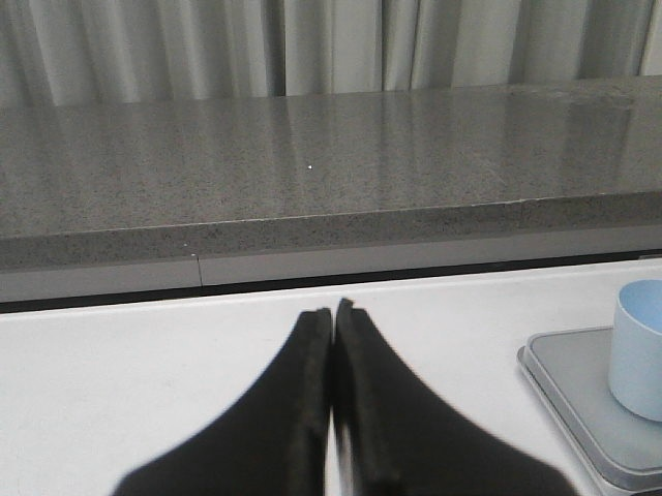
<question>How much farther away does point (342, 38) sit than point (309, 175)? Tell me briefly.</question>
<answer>The depth gap between point (309, 175) and the farther point (342, 38) is 415 mm.</answer>
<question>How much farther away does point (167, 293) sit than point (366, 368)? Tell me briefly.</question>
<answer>The depth gap between point (366, 368) and the farther point (167, 293) is 494 mm.</answer>
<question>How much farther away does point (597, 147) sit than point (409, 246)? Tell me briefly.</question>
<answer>The depth gap between point (409, 246) and the farther point (597, 147) is 142 mm.</answer>
